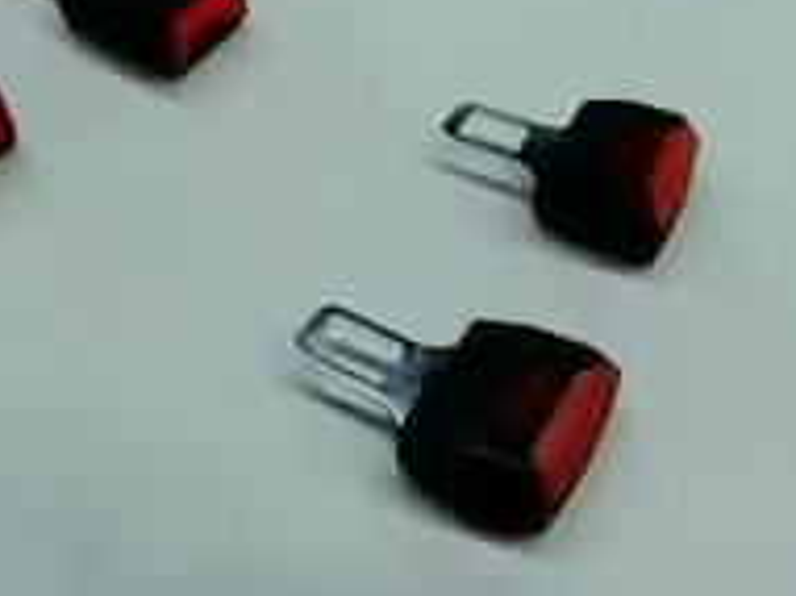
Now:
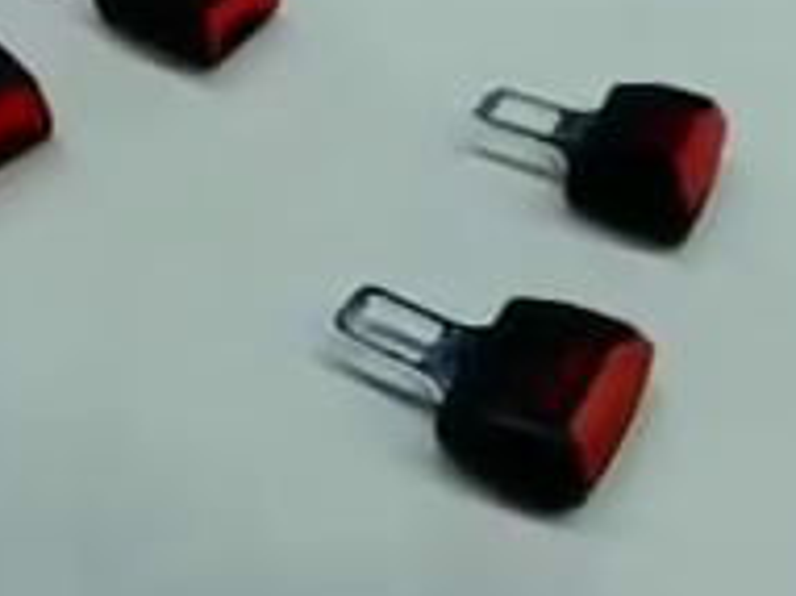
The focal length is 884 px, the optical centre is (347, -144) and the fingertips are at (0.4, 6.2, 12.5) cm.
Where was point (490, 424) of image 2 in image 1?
[456, 451]
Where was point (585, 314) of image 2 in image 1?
[550, 338]
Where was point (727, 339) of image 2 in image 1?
[700, 359]
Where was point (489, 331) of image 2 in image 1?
[453, 352]
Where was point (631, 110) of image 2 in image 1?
[600, 127]
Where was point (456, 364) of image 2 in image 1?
[419, 386]
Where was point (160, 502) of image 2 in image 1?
[121, 521]
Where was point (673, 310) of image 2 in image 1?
[641, 334]
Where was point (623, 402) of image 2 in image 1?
[587, 427]
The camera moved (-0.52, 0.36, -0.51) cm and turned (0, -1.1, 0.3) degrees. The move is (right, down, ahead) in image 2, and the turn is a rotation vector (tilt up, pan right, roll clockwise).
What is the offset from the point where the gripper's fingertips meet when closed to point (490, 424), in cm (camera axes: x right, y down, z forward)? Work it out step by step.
Same point in image 1: (456, 451)
Lens distortion: too large to triangulate
Estimated depth ≈ 18.6 cm
Right of the camera ≈ 3.6 cm
Down from the camera ≈ 14.2 cm
Offset = (right, down, depth) − fingertips = (3.6, 14.2, 18.6) − (0.4, 6.2, 12.5) = (3.2, 8.0, 6.1) cm
Between the fingers? no
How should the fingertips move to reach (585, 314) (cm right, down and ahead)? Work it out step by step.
Same point in image 1: (550, 338)
Lens distortion: too large to triangulate
Estimated depth ≈ 20.9 cm
Right of the camera ≈ 6.4 cm
Down from the camera ≈ 12.4 cm
Offset = (right, down, depth) − fingertips = (6.4, 12.4, 20.9) − (0.4, 6.2, 12.5) = (6.0, 6.2, 8.4) cm
Between the fingers? no
